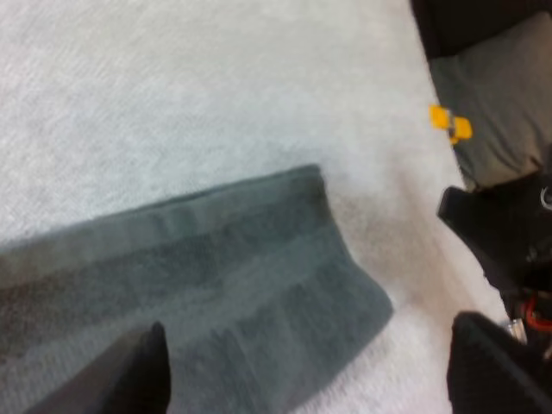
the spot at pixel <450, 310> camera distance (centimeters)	50.4
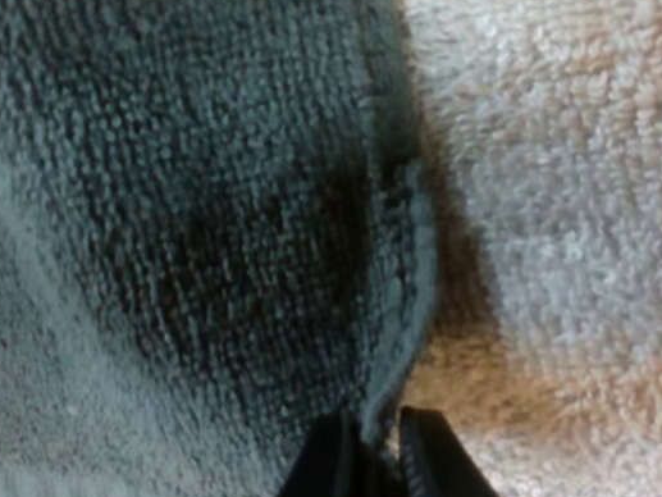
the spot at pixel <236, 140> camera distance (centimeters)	12.0
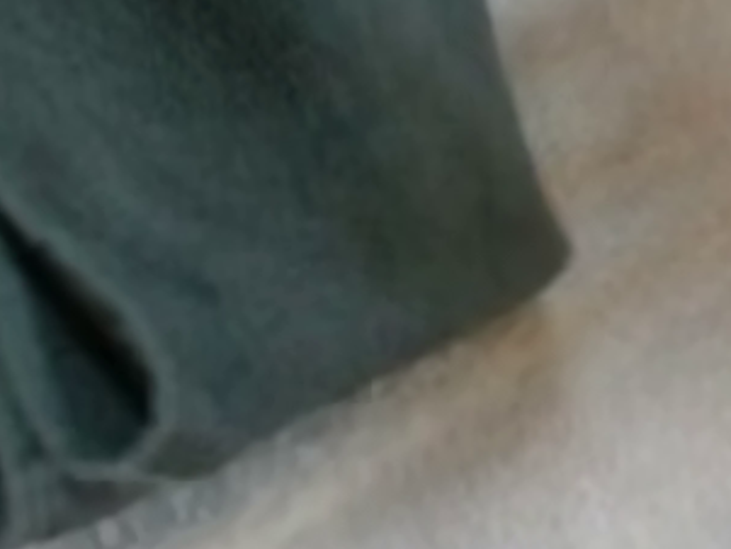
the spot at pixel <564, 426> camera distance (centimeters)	36.0
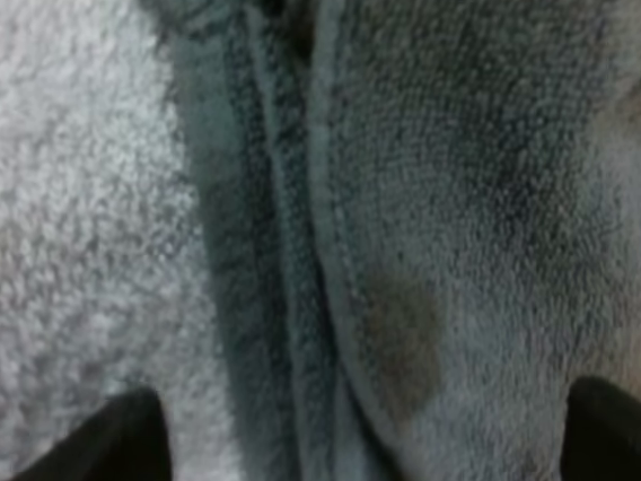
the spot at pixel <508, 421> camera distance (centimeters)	13.8
